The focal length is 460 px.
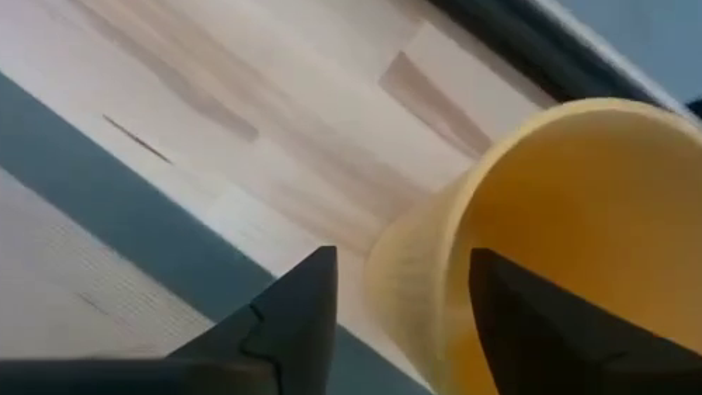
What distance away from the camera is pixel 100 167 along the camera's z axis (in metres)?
0.173

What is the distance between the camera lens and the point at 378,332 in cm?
18.1

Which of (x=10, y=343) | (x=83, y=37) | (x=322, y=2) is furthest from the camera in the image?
(x=322, y=2)

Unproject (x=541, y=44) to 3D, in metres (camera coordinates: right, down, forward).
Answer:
(0.086, -0.069, 0.204)

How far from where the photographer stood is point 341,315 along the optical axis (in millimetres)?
179

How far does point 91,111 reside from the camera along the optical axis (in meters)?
0.176

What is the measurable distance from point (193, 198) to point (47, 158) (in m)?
0.054

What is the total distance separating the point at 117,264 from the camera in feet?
0.552

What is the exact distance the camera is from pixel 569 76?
0.669 ft

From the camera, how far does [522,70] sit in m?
0.211

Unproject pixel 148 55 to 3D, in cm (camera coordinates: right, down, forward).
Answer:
(-8.1, -5.6, 18.3)

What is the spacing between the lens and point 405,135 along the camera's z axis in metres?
0.197

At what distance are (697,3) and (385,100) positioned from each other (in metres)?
1.593

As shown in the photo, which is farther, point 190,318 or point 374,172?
point 374,172

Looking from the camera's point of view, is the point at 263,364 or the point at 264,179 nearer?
the point at 263,364

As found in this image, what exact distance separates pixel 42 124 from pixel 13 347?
0.079 metres

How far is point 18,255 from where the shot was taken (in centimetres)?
16.3

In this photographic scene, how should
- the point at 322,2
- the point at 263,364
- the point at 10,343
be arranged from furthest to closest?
the point at 322,2, the point at 10,343, the point at 263,364

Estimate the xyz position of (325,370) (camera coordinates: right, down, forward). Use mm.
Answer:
(-5, 34, 90)

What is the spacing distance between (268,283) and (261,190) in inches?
1.42

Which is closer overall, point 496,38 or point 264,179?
point 264,179

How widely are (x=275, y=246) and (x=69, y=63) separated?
0.106 metres

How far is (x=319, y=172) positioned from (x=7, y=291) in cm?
11.7
